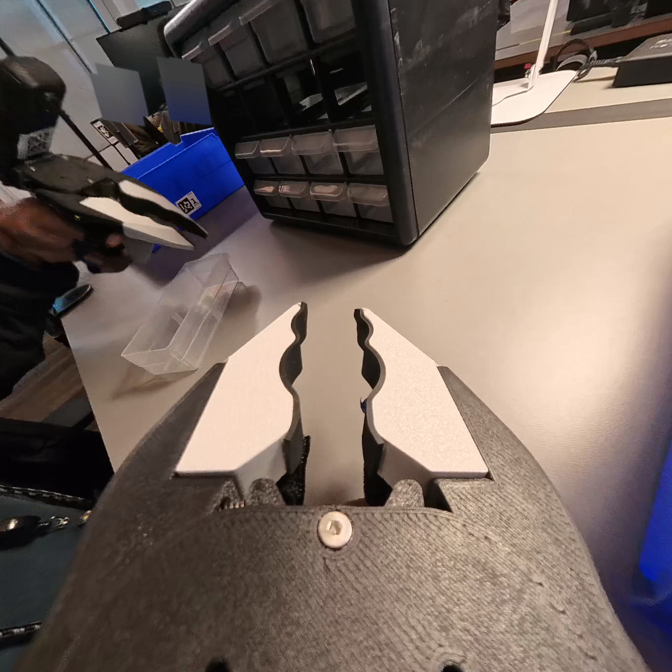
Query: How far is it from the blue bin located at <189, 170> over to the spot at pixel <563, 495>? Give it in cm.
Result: 64.6 centimetres
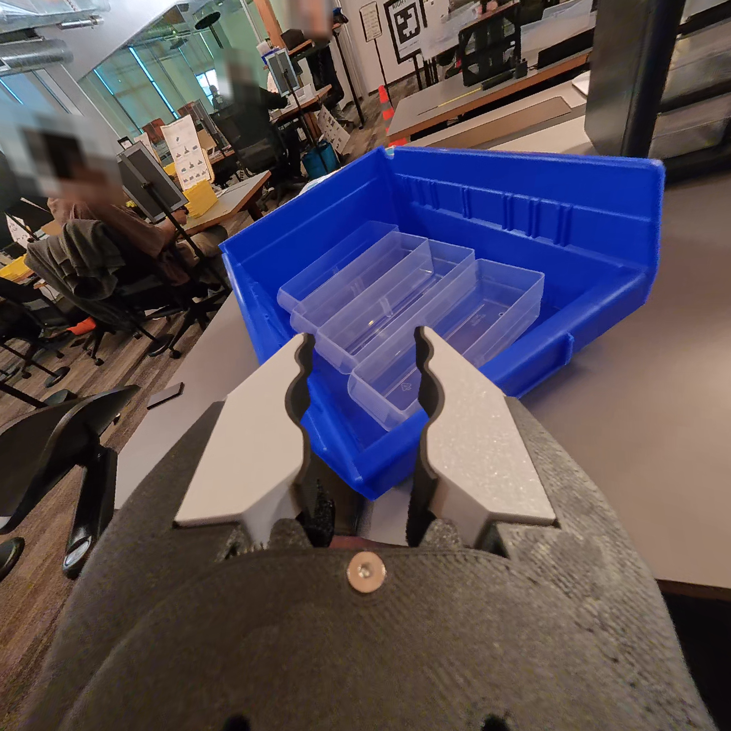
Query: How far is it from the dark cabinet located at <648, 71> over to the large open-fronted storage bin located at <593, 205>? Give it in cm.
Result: 16.3 centimetres
